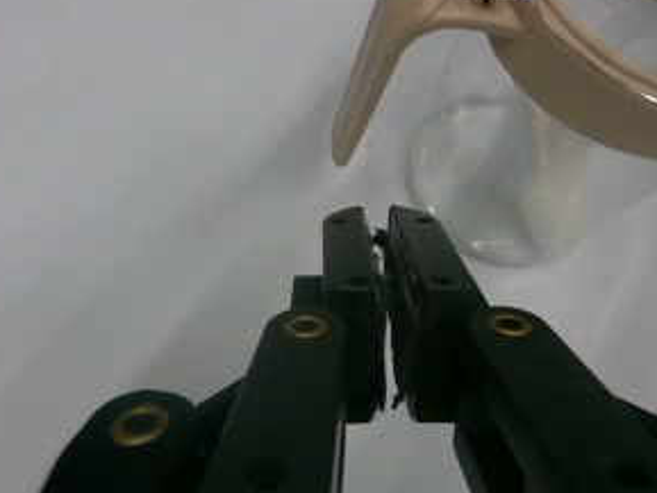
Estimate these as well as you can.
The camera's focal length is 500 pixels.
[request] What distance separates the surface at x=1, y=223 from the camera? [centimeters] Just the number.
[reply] 16.6
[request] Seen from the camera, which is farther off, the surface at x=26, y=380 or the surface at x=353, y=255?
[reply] surface at x=26, y=380
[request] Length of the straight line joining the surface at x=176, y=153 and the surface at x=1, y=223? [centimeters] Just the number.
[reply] 6.2
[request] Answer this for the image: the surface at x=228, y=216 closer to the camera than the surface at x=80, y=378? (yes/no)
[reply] No.
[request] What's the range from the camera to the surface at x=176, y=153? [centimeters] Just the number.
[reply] 18.5
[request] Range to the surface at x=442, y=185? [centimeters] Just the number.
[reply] 19.6
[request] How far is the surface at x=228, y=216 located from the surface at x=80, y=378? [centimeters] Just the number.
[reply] 7.0
